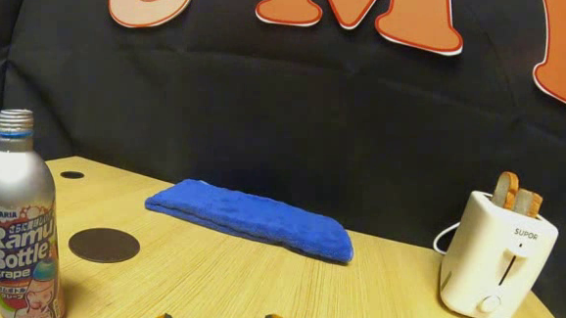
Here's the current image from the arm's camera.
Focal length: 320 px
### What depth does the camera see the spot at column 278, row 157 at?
Approximately 0.591 metres

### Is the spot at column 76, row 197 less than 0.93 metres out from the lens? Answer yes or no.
Yes

